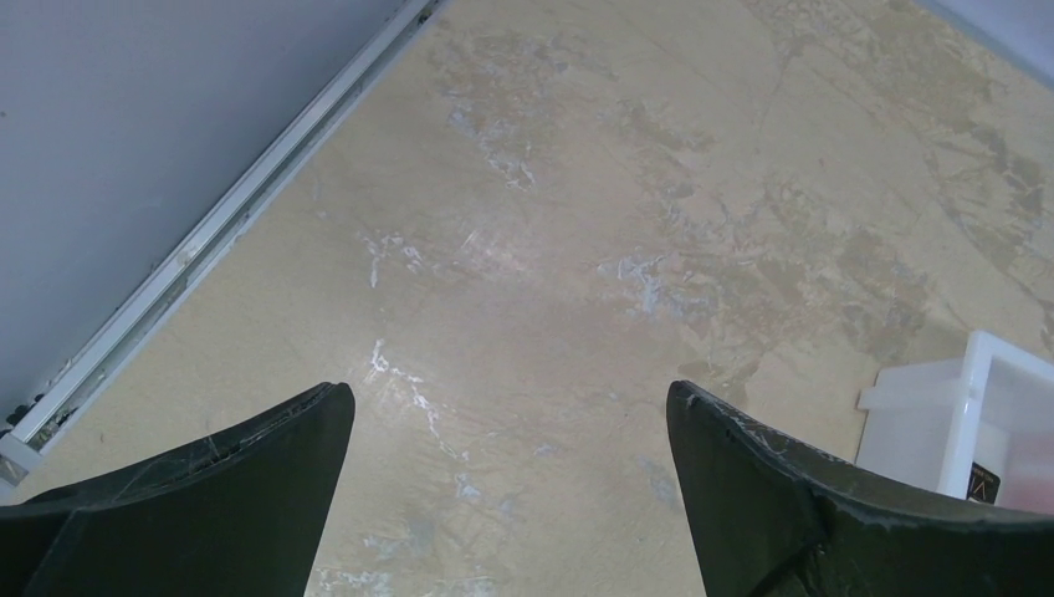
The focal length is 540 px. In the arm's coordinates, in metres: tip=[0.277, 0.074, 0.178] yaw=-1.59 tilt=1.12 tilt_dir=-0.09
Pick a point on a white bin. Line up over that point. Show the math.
White bin: pixel (960, 411)
Where the gripper would land: (477, 427)
Error right in the image ~ 0.235 m
Error up in the image ~ 0.006 m
Image right, in the arm's axes = (cos(yaw), sin(yaw)) = (cos(-1.59), sin(-1.59)) = (-0.019, -1.000)
Image up, in the arm's axes = (-sin(yaw), cos(yaw)) = (1.000, -0.019)
Move = error right * image right + error up * image up = 0.235 * (-0.019, -1.000) + 0.006 * (1.000, -0.019) = (0.002, -0.235) m
Target = tip + move = (0.277, 0.074) + (0.002, -0.235) = (0.279, -0.161) m
Length of the move = sqrt(0.002**2 + (-0.235)**2) = 0.235 m
Lined up already (within 0.02 m)? 0.235 >= 0.02, so no
